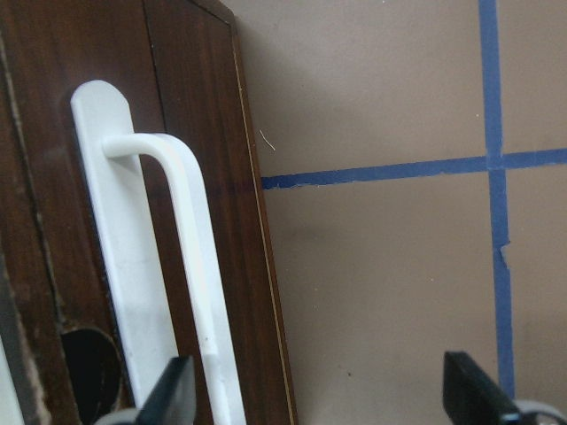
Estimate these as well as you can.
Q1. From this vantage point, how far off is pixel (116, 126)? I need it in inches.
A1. 6.2 inches

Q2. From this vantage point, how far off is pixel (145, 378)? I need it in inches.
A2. 6.2 inches

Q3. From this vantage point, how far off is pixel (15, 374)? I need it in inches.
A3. 4.6 inches

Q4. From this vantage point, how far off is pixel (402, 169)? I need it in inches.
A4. 11.0 inches

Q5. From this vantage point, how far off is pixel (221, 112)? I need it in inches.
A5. 10.1 inches

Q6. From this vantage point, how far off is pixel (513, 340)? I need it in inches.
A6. 10.8 inches

